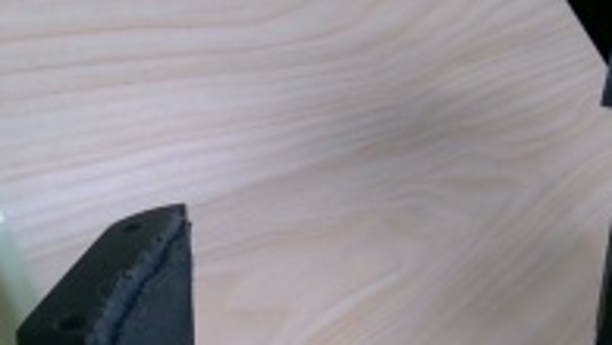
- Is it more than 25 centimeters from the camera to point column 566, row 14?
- Yes
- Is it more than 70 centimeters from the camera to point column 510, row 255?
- No
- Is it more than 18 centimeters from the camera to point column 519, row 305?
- Yes
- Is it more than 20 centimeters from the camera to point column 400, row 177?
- Yes
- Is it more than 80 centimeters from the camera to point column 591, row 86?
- No
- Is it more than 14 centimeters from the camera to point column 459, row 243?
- Yes
